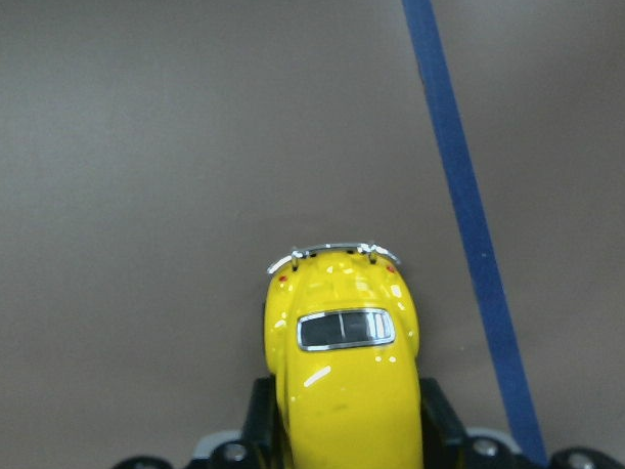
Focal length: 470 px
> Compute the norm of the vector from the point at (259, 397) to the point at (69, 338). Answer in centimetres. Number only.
6.9
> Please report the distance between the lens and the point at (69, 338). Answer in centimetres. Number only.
15.9
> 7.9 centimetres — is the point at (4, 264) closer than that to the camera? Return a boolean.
False
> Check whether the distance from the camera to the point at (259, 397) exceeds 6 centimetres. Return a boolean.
True
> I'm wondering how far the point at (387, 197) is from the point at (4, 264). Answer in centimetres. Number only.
13.2
